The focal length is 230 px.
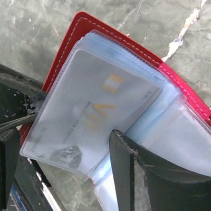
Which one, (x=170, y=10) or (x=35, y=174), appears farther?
(x=35, y=174)

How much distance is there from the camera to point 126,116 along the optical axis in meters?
0.139

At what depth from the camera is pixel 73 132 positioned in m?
0.142

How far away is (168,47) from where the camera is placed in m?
0.139

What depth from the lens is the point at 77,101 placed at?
0.424 ft

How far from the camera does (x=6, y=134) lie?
0.413 feet

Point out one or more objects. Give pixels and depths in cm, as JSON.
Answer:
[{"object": "silver-grey credit card", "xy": [93, 109], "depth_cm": 13.4}, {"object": "card holder", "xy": [182, 94], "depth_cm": 12.8}]

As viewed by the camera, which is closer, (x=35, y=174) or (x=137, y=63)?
(x=137, y=63)

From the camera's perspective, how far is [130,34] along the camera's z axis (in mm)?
154

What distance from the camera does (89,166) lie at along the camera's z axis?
161mm

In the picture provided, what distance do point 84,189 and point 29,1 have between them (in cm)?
19.1

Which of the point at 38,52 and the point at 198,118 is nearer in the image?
the point at 198,118

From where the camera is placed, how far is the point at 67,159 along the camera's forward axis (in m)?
0.155

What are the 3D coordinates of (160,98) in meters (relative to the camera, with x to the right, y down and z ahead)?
(0.029, -0.004, 0.131)

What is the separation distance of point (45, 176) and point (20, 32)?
158 millimetres

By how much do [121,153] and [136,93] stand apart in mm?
35

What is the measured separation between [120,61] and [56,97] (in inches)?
1.58

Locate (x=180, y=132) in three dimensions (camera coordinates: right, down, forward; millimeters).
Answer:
(38, 14, 125)
